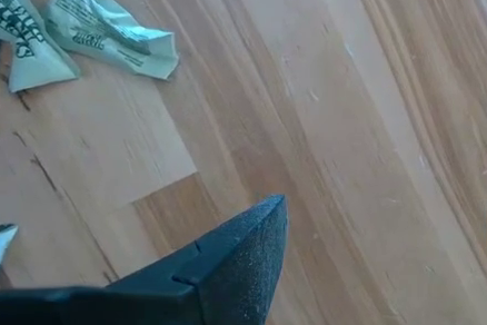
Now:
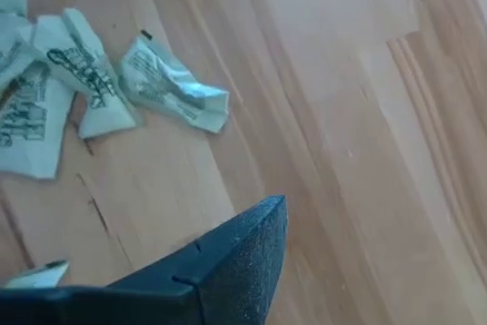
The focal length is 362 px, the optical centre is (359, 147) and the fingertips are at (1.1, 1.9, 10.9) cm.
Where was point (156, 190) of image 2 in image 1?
[105, 145]
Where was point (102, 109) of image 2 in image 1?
[31, 58]
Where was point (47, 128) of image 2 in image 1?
out of view
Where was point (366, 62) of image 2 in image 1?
out of view
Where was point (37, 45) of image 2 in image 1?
out of view
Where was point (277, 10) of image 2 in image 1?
out of view
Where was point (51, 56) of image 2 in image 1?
out of view
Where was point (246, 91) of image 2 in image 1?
[195, 33]
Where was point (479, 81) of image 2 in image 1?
[450, 12]
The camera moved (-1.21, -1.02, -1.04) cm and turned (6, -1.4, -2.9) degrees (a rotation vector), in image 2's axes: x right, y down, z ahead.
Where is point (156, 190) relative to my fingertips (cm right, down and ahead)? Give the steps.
Match in image 1: (105, 145)
Lens distortion: small
Corrected for the turn = (105, 145) rotated by (-6, 1.4, 2.9) degrees = (117, 170)
Parallax in x = 117 - 156 = -39 px
Pixels from centre = 117 - 359 = -242 px
Depth = (focal length * move right - pixels from centre * move ahead) / parallax = (362 * (-1.21) - (-242) * (-1.04)) / (-39) = (-438.02 - 251.68) / (-39) = -689.7 / (-39) = 17.7 cm
Right of the camera = (x - centre x) * depth / focal length = (156 - 359) * 17.7 / 362 = -9.9 cm
Down from the camera = (y - centre y) * depth / focal length = (190 - 147) * 17.7 / 362 = 2.1 cm
From the fingertips = (right, down, depth) - fingertips = (-9.9, 2.1, 17.7) - (1.1, 1.9, 10.9) = (-11.0, 0.2, 6.8) cm
Between the fingers? no
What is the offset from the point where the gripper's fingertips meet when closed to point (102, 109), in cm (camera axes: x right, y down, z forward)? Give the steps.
Match in image 1: (31, 58)
Lens distortion: small
Corrected for the turn = (31, 58) rotated by (-6, 1.4, 2.9) degrees = (57, 83)
Parallax in x = 57 - 102 = -45 px
Pixels from centre = 57 - 359 = -302 px
Depth = (focal length * move right - pixels from centre * move ahead) / parallax = (362 * (-1.21) - (-302) * (-1.04)) / (-45) = (-438.02 - 314.08) / (-45) = -752.1 / (-45) = 16.7 cm
Right of the camera ~ -12.0 cm
Down from the camera ~ -1.7 cm
From the fingertips = (right, down, depth) - fingertips = (-12.0, -1.7, 16.7) - (1.1, 1.9, 10.9) = (-13.1, -3.6, 5.8) cm
Between the fingers? no
